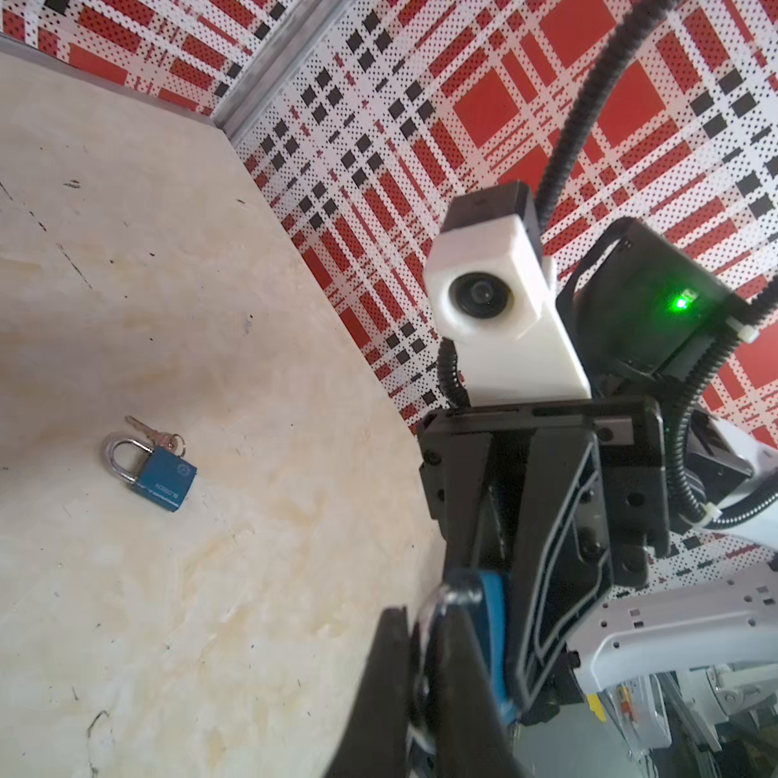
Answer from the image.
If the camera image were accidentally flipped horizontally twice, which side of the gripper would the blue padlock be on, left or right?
left
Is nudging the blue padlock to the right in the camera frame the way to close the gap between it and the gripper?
yes
